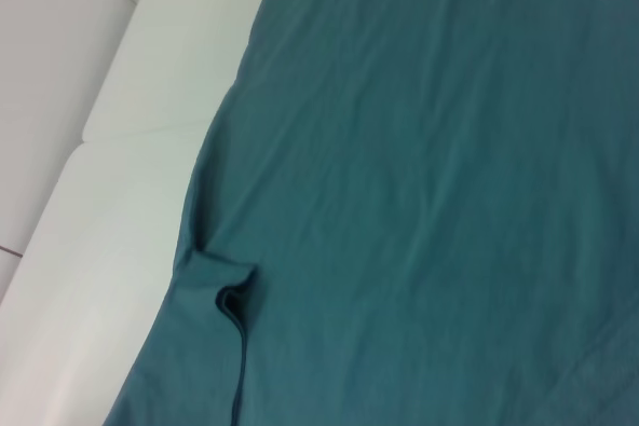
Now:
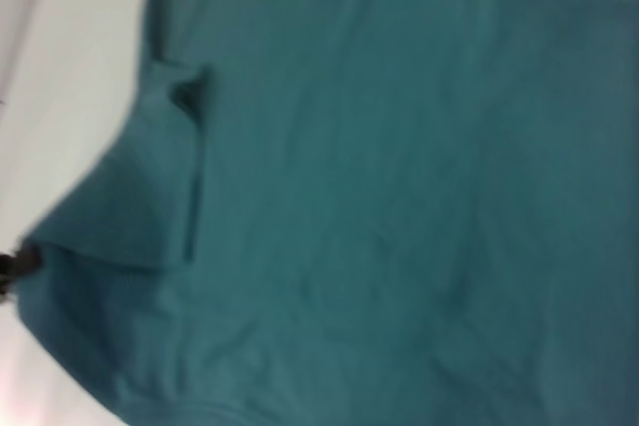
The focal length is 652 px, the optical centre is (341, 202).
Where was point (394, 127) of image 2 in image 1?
[482, 387]
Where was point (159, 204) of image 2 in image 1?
[188, 419]
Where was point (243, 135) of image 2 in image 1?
[294, 355]
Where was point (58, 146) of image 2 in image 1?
[76, 322]
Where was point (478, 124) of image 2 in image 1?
[592, 408]
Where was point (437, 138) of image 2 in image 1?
[539, 413]
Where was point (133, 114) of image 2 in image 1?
[167, 306]
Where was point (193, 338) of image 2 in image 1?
out of view
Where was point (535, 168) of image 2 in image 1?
out of view
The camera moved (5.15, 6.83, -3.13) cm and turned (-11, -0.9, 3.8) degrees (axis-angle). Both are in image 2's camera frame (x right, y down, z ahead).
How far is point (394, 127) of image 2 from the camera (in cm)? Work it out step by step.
In image 1: (482, 387)
Lens distortion: small
Corrected for the turn = (482, 387) rotated by (11, 0.9, -3.8) degrees = (495, 248)
Shift in y = 248 - 127 = 121 px
Pixels from centre = 248 - 202 = 46 px
Depth = (focal length * move down - pixels from centre * move ahead) / shift = (652 * 6.83 - 46 * (-3.13)) / 121 = (4453.16 - (-143.98)) / 121 = 4597.14 / 121 = 38.0 cm
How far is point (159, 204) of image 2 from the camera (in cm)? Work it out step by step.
In image 1: (188, 419)
Lens distortion: small
Corrected for the turn = (188, 419) rotated by (11, 0.9, -3.8) degrees = (215, 295)
Shift in y = 295 - 204 = 91 px
Pixels from centre = 295 - 202 = 93 px
Depth = (focal length * move down - pixels from centre * move ahead) / shift = (652 * 6.83 - 93 * (-3.13)) / 91 = (4453.16 - (-291.09)) / 91 = 4744.25 / 91 = 52.1 cm
